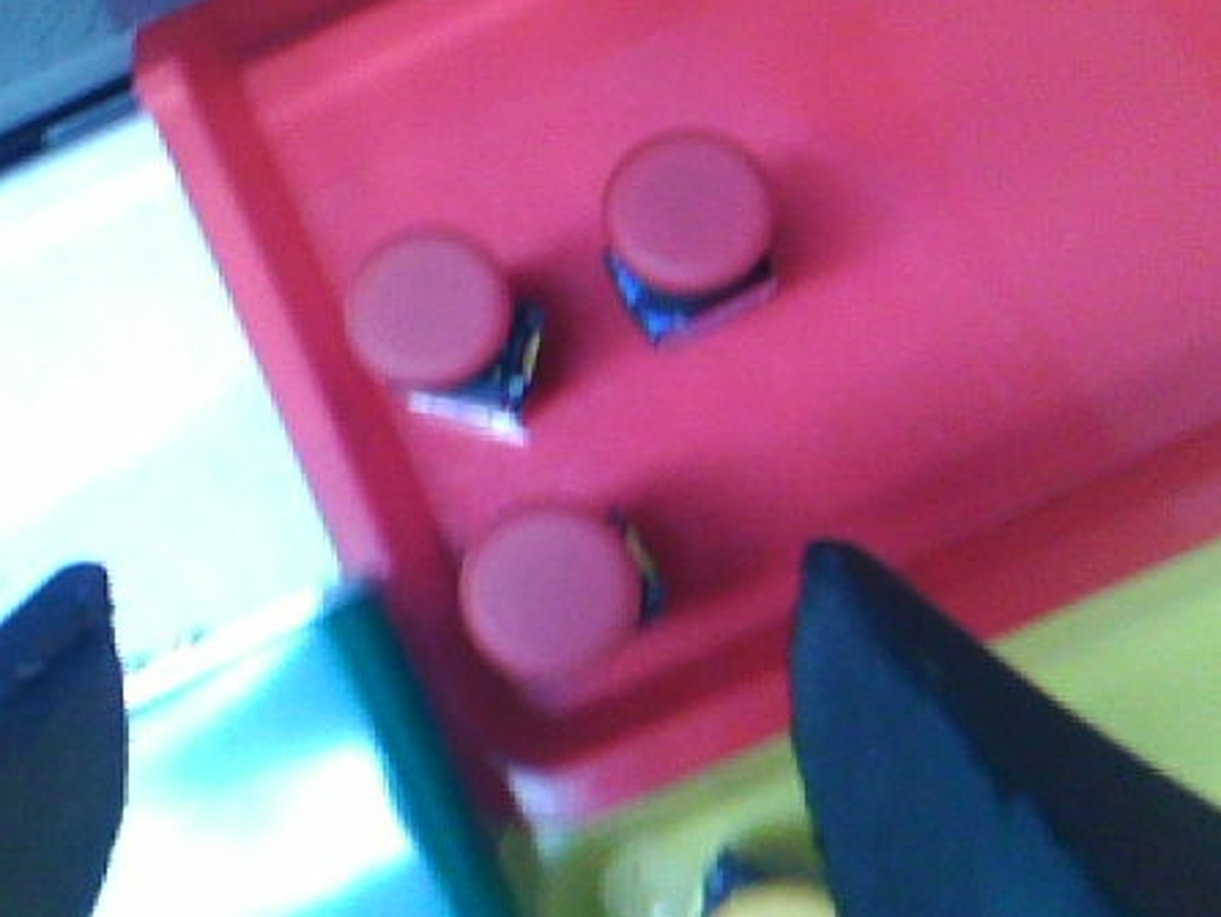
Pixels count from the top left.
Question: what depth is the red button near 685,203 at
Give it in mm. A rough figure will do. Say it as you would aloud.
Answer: two hundred ninety-seven millimetres

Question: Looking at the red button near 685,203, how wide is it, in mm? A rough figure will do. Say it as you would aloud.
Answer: thirty-eight millimetres

